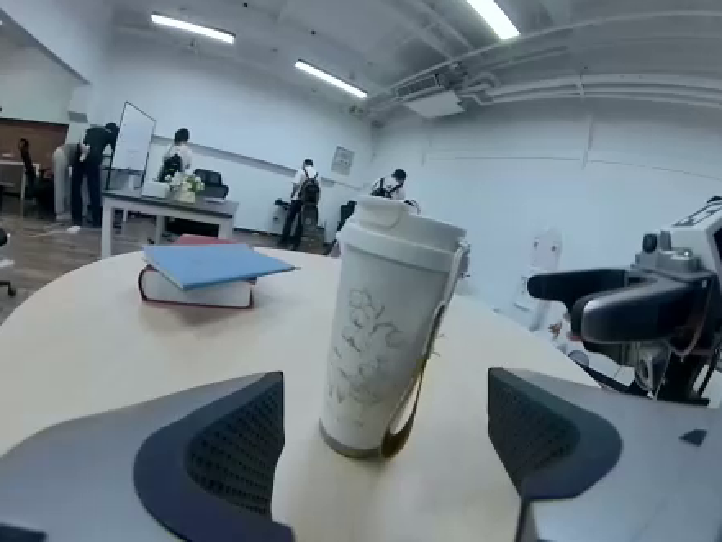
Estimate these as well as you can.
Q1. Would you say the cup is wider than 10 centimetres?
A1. no

